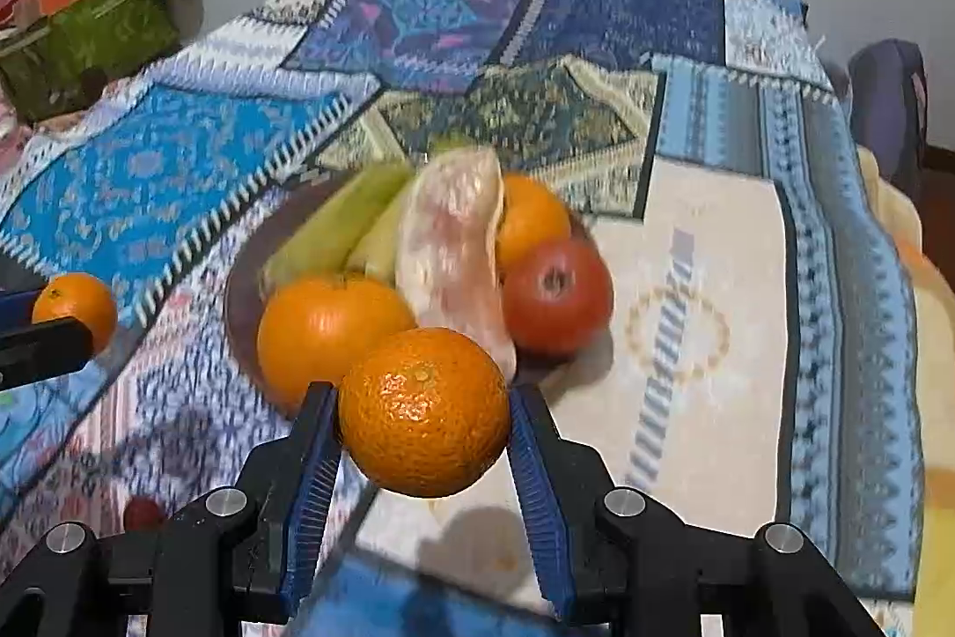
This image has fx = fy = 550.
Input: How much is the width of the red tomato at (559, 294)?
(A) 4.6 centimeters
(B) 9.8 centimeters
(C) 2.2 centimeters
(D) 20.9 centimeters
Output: (A)
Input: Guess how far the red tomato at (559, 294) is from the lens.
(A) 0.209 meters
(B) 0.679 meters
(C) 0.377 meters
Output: (A)
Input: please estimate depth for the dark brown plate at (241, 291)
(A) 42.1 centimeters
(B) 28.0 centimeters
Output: (B)
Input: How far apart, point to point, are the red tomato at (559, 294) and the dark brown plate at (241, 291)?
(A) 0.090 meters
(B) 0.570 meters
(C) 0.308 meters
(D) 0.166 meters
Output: (D)
